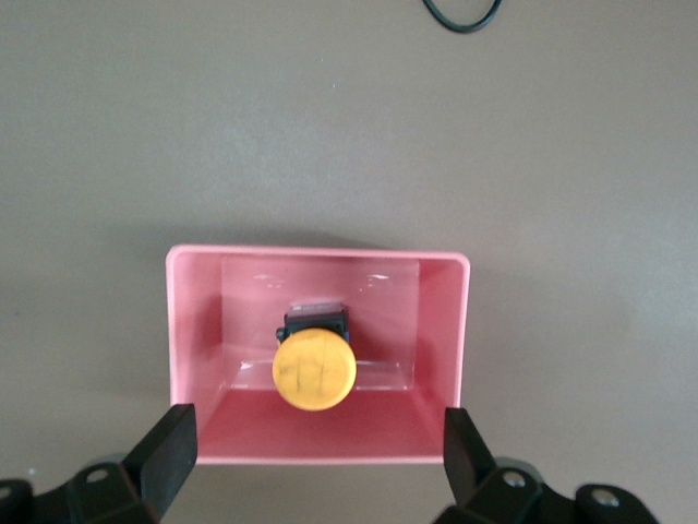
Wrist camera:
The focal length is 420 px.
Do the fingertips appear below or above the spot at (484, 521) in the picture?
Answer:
above
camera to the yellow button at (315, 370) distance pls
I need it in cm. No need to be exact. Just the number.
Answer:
19
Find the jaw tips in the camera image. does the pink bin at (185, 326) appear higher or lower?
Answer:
higher
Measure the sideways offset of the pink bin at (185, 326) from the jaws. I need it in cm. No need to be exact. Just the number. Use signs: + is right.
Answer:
-7
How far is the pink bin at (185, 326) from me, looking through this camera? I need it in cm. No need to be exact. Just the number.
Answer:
21
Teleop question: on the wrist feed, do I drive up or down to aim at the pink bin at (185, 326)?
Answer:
up
